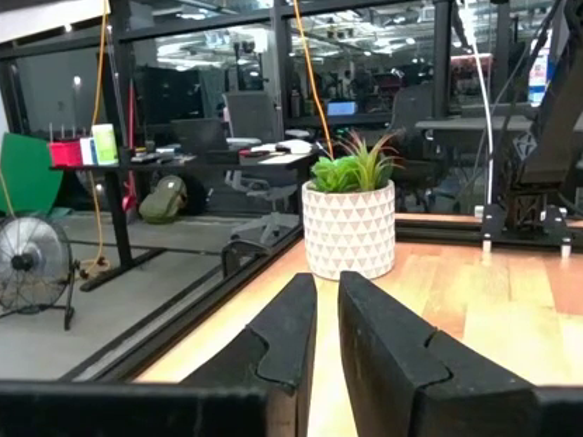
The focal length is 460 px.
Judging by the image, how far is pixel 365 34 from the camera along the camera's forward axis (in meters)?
3.44

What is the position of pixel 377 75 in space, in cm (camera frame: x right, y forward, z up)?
(65.4, 347.0, 109.7)

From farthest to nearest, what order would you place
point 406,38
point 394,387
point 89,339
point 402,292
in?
point 406,38 > point 89,339 > point 402,292 > point 394,387

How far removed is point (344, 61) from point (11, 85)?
2.71 meters

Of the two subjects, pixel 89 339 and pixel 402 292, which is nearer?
pixel 402 292

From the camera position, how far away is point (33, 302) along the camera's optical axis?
7.531ft

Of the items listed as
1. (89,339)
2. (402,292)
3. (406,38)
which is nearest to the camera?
(402,292)

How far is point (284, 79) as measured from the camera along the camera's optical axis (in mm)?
3416

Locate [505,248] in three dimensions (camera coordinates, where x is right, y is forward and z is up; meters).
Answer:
(0.337, 0.721, -0.047)

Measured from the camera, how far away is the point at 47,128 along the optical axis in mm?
3672

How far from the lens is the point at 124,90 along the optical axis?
352.8cm

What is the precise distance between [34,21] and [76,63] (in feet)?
1.53

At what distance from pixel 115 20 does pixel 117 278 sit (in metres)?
2.09

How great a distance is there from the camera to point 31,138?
352.7 cm

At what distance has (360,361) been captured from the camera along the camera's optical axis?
0.09 metres

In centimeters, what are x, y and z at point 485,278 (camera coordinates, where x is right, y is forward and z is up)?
(26.1, 61.6, -8.1)

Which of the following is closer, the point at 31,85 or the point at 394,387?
the point at 394,387

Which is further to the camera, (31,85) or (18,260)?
(31,85)

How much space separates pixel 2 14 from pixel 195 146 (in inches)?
96.77

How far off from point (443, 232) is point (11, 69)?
4.01 metres

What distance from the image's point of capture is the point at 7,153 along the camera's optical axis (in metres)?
3.56

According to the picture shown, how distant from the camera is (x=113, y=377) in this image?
1.432 ft

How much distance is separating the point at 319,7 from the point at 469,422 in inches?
148.39
